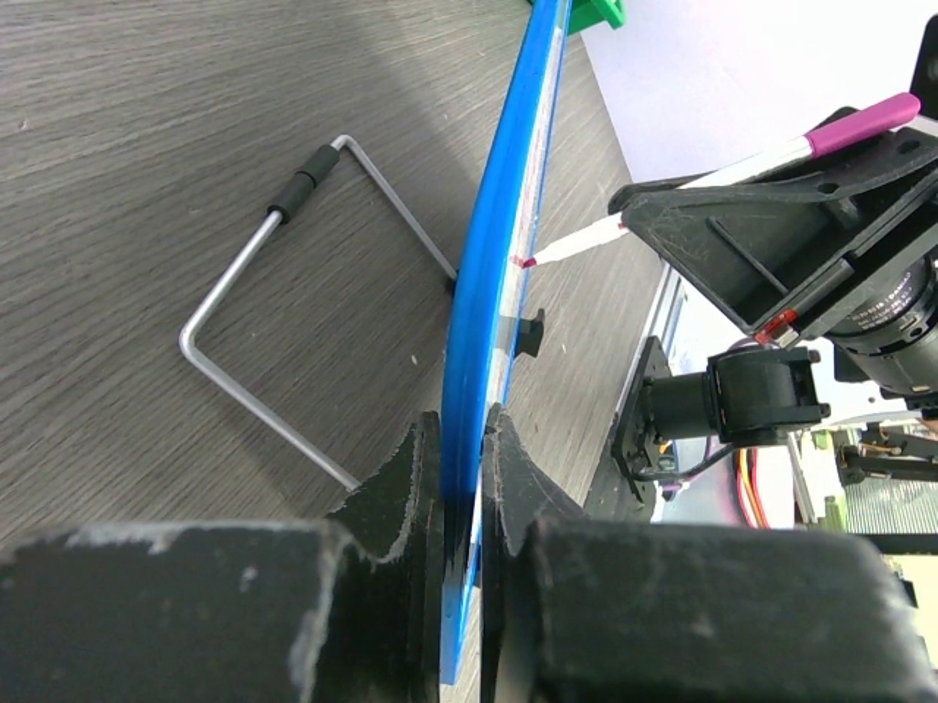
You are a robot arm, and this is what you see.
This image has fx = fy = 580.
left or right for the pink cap right
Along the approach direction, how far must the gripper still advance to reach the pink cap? about 14.3 centimeters
